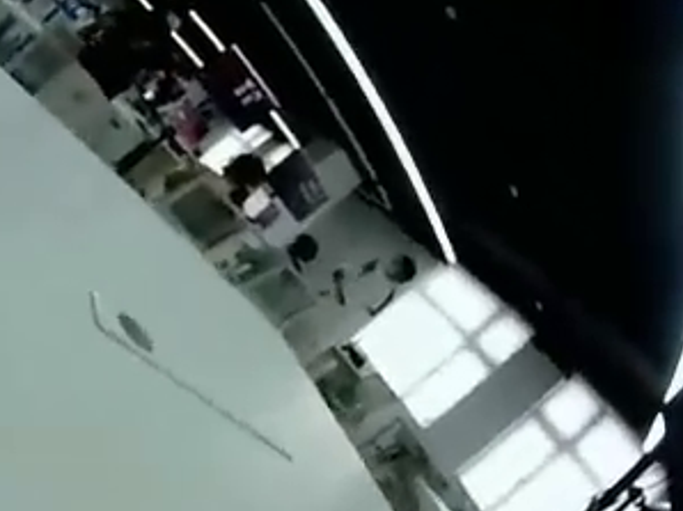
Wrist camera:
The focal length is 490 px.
I want the one farther from the camera, pixel (374,223) or pixel (606,390). Return JSON.
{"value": "pixel (374,223)"}
At what distance from the camera does pixel (207,113) appear? Use m. No need to be exact. Return JSON.
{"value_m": 3.6}
Report the depth value at pixel (608,358). Use m. No need to be exact. Return JSON.
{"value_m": 4.4}
farther from camera: pixel (395,175) than pixel (108,205)? Return JSON.
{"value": true}
Need depth of pixel (603,363) from the camera. Use m. No need to be exact. Return JSON.
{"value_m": 4.5}
How far is pixel (606,390) located from pixel (603,363)? Use m. No need to be exact. Return JSON.
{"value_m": 0.4}
